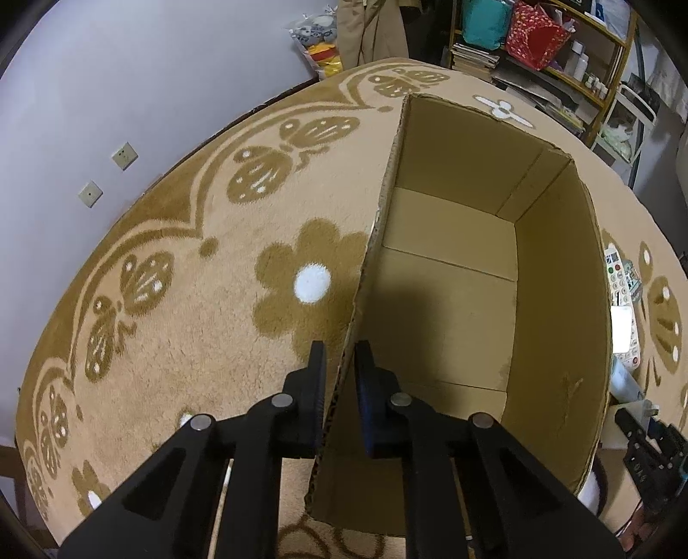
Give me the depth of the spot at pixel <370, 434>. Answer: approximately 6.7 centimeters
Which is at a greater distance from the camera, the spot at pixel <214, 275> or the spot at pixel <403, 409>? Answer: the spot at pixel <214, 275>
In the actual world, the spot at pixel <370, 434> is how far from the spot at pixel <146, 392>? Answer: approximately 23.7 centimeters
